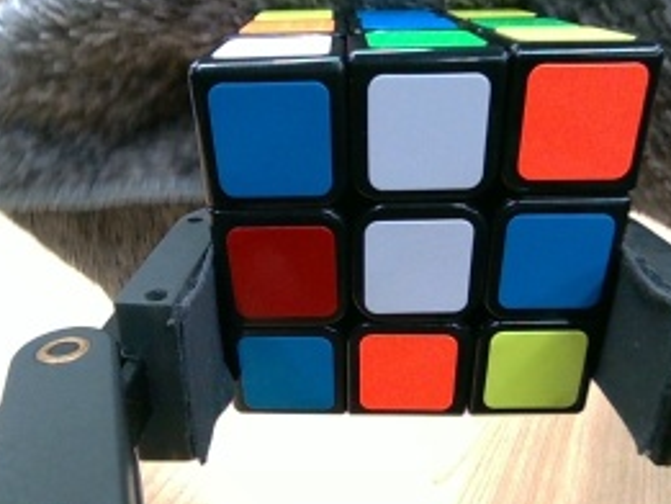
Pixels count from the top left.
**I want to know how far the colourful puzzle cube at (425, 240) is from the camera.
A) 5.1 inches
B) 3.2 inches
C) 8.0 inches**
B

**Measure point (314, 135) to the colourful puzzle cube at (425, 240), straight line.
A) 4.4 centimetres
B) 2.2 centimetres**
B

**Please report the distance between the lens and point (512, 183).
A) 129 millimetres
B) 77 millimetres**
B

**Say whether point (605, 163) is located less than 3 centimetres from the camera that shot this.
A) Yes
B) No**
B

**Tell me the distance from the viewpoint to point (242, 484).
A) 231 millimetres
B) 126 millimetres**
A

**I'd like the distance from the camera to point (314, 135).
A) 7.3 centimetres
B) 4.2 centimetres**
A

